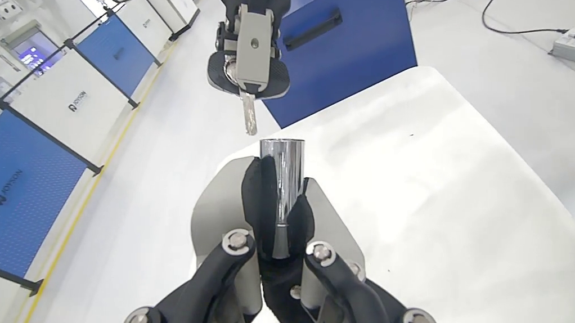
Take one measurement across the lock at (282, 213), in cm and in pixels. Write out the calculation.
Actual span ≈ 5.1 cm
Opposite edges: (282, 138), (282, 258)
Span in the image = 258 - 138 = 120 px
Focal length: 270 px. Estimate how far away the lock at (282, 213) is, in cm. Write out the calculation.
Distance = focal length × actual span / span in the image = 270 × 5.1 / 120 = 11.5 cm
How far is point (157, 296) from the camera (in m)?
1.466
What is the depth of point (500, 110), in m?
1.118
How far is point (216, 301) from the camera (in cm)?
7.4
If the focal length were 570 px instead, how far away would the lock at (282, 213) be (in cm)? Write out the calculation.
Distance = focal length × actual span / span in the image = 570 × 5.1 / 120 = 24.2 cm
